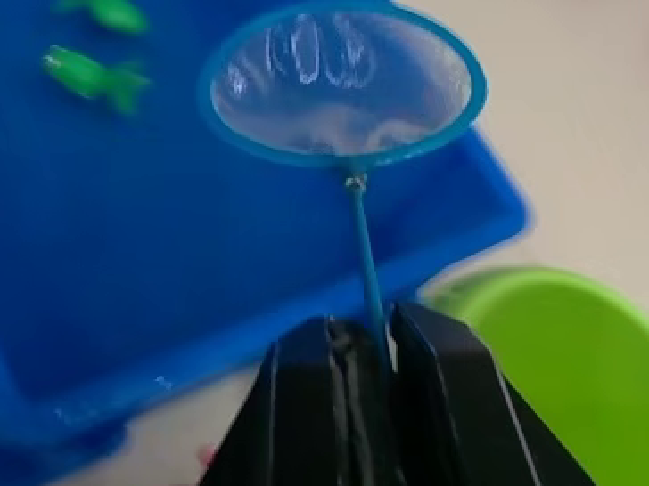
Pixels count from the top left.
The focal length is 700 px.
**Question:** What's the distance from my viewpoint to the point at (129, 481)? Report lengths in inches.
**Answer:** 9.4 in

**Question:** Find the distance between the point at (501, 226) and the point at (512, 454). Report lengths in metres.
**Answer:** 0.202 m

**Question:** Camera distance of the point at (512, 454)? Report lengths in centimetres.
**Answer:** 6.2 cm

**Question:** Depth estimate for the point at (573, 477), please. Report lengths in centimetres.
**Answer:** 6.2 cm

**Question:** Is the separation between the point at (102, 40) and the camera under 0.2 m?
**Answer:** No

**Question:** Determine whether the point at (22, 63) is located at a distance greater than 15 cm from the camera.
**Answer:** Yes

